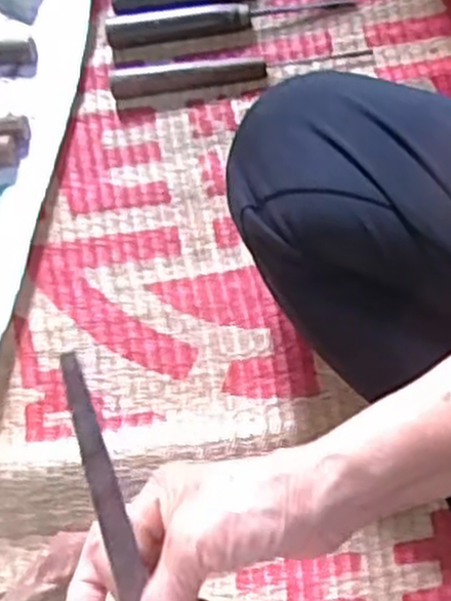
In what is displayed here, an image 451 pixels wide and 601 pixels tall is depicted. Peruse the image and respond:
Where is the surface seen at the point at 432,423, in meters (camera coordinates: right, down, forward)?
(0.091, 0.054, 0.357)

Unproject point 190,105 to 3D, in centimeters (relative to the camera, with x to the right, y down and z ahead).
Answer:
(-2.5, -14.3, 59.1)

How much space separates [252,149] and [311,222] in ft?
0.187

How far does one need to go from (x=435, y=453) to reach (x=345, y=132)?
0.170 meters

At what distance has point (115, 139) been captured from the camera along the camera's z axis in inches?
23.01

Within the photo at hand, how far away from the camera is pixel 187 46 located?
60.3 centimetres

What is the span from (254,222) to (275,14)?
0.238m

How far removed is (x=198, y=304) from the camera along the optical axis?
546 millimetres

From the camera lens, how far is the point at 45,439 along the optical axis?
20.85 inches

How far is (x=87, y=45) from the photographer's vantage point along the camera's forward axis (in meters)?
0.603

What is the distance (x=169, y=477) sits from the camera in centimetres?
40.4

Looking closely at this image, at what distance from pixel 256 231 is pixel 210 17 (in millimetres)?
236

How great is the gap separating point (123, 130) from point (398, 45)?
0.212m

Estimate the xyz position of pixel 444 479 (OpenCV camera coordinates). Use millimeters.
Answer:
(99, 80, 367)

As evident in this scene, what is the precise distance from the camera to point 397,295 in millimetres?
419

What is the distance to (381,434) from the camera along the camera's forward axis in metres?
0.367

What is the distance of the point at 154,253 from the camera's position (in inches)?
22.06
